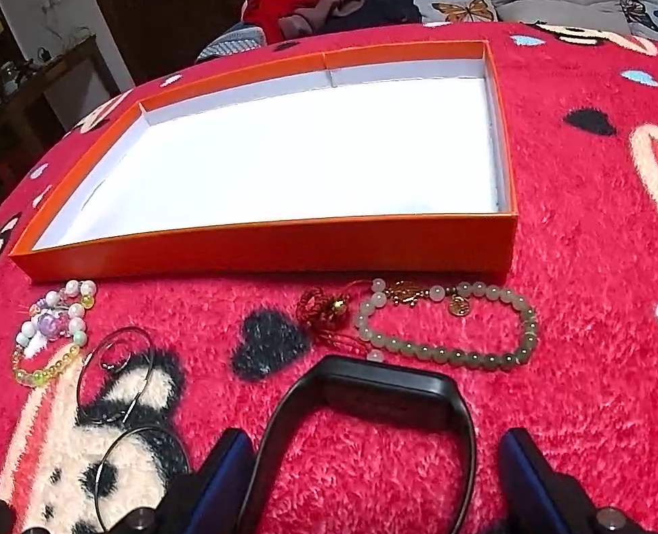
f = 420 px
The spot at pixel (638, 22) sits 1069 mm from the camera.
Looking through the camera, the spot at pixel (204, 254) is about 174 mm away.
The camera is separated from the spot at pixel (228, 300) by 174 mm.
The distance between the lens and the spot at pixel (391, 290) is 158 mm.
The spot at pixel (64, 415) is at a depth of 158 mm.
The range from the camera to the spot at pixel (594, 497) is 87 mm.
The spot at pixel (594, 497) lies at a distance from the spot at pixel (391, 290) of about 104 mm.
